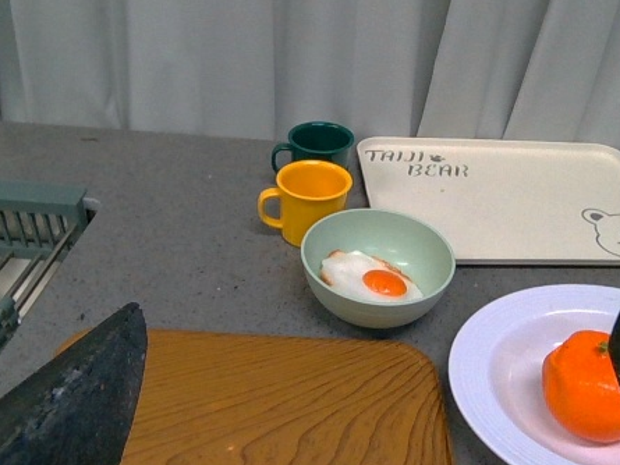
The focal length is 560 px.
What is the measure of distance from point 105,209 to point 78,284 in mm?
132

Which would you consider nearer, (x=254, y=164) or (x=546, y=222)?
(x=546, y=222)

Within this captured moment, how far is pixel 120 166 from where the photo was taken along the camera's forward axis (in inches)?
27.99

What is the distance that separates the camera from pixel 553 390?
388mm

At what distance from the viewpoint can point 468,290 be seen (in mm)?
535

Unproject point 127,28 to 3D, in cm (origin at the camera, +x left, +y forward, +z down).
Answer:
(23.5, 71.4, -26.3)

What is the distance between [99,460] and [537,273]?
0.544m

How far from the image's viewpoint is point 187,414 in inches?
15.31

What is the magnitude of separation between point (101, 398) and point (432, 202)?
0.598 meters

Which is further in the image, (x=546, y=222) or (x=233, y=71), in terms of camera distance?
(x=233, y=71)

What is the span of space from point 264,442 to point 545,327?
25.0cm

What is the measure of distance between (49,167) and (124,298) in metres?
0.295

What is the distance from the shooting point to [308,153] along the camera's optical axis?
60.6 cm

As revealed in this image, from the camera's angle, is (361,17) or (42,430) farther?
(361,17)

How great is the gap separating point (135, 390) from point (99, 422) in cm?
1.3

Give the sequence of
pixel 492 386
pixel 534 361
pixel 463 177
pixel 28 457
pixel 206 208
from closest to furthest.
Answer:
pixel 28 457 → pixel 492 386 → pixel 534 361 → pixel 206 208 → pixel 463 177

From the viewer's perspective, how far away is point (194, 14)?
2.266 ft

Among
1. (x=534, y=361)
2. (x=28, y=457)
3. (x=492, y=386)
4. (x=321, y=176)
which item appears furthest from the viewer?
(x=321, y=176)

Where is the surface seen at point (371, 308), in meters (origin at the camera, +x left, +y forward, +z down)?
(-0.048, 0.435, 0.059)

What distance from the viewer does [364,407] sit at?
40.1 centimetres

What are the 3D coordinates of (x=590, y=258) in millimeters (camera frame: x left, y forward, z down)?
(-289, 566, 27)

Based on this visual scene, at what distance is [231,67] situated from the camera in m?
0.726

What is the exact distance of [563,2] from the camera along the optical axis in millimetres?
639
